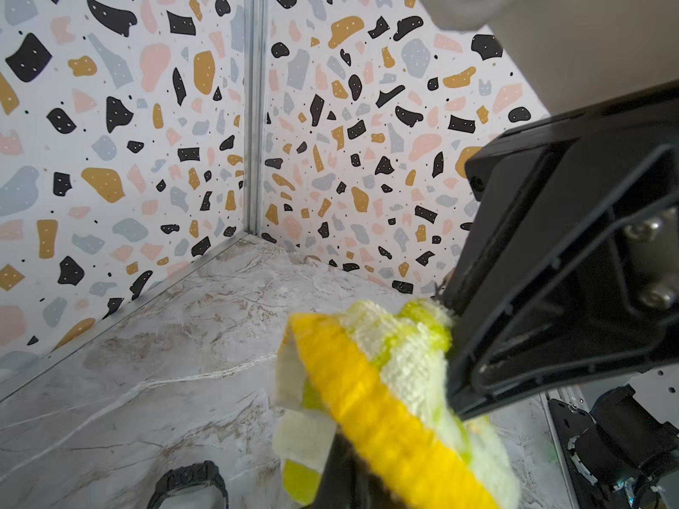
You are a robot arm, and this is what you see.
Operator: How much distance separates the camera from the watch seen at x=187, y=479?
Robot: The camera is 27.9 cm from the watch seen at x=187, y=479.
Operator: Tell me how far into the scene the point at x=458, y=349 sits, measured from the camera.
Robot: That's 7.3 cm.
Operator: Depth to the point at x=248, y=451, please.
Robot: Somewhere near 34.8 cm.
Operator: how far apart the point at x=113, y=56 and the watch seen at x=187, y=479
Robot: The distance is about 48.6 cm.
